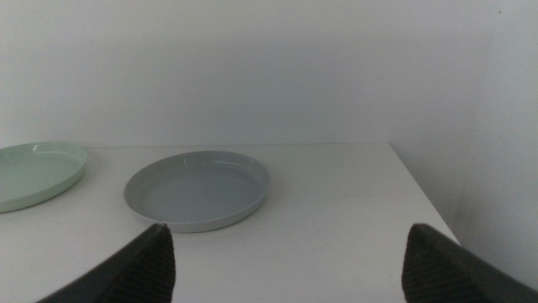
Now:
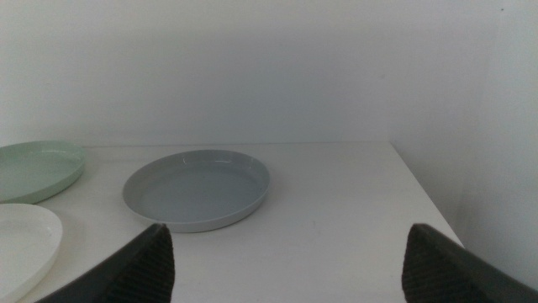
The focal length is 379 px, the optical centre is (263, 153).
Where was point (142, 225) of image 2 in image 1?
[143, 226]
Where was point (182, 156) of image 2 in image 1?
[183, 158]
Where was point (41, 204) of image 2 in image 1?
[43, 205]
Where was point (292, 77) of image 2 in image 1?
[292, 79]
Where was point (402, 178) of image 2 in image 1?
[401, 179]
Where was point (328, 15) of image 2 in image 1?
[327, 17]
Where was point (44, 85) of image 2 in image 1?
[45, 86]
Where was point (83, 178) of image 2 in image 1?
[84, 178]
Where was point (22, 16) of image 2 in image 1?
[24, 18]
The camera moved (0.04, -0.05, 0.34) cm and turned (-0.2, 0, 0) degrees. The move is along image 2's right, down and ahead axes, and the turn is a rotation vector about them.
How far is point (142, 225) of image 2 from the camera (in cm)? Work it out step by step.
In image 1: (143, 226)
Lens distortion: small
With the camera's turn undone = (143, 226) rotated by (0.2, 0, 0) degrees = (143, 225)
Disparity in x = 143 - 142 = 1 px, too small to triangulate
Depth by eye: about 44.2 cm
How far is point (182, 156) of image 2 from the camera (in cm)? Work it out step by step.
In image 1: (183, 158)
Lens distortion: small
With the camera's turn undone = (183, 158) rotated by (0.2, 0, 0) degrees = (183, 157)
Disparity in x = 183 - 182 = 1 px, too small to triangulate
Depth by eye: about 57.6 cm
